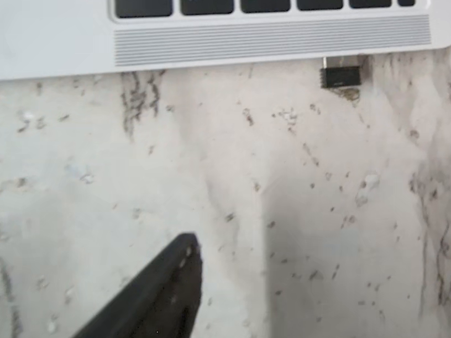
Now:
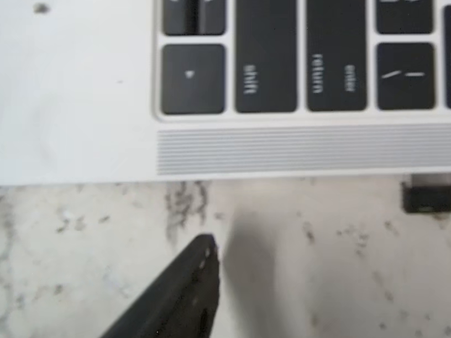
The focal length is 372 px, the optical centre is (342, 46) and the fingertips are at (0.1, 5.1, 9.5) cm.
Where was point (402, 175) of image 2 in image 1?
[320, 58]
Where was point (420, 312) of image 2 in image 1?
[341, 172]
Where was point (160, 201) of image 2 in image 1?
[116, 99]
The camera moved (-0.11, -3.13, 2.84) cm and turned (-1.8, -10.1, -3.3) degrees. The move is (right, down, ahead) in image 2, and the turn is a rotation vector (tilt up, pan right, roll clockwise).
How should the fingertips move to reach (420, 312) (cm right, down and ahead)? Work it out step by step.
In image 1: (341, 172)
Lens distortion: small
Without the rotation = (341, 172) rotated by (1.8, 10.1, 3.3) degrees = (400, 162)
Disparity in y = 162 - 312 = -150 px
Pixels from centre = 162 - 46 = 116 px
Depth = (focal length * move down - pixels from centre * move ahead) / disparity = (372 * (-3.13) - 116 * 2.84) / (-150) = (-1164.36 - 329.44) / (-150) = -1493.8 / (-150) = 10.0 cm
Right of the camera ≈ 2.1 cm
Down from the camera ≈ 6.6 cm
Offset = (right, down, depth) - fingertips = (2.1, 6.6, 10.0) - (0.1, 5.1, 9.5) = (2.0, 1.5, 0.5) cm
Would the fingertips close on that exact spot? maybe
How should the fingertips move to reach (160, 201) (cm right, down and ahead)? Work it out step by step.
In image 1: (116, 99)
Lens distortion: small
Without the rotation = (116, 99) rotated by (1.8, 10.1, 3.3) degrees = (196, 73)
Disparity in y = 73 - 201 = -128 px
Pixels from centre = 73 - 46 = 27 px
Depth = (focal length * move down - pixels from centre * move ahead) / disparity = (372 * (-3.13) - 27 * 2.84) / (-128) = (-1164.36 - 76.68) / (-128) = -1241.04 / (-128) = 9.7 cm
Right of the camera ≈ -4.8 cm
Down from the camera ≈ 3.8 cm
Offset = (right, down, depth) - fingertips = (-4.8, 3.8, 9.7) - (0.1, 5.1, 9.5) = (-4.9, -1.3, 0.2) cm
Would the fingertips close on that exact spot? maybe
